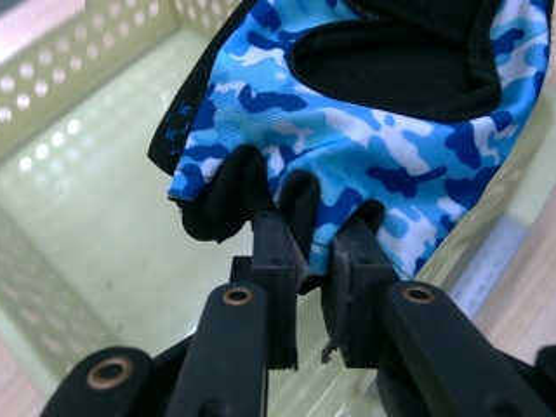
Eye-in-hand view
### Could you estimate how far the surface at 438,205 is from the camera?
approximately 91 mm

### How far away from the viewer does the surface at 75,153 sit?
approximately 257 mm

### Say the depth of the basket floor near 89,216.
approximately 235 mm

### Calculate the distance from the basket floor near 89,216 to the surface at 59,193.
approximately 29 mm

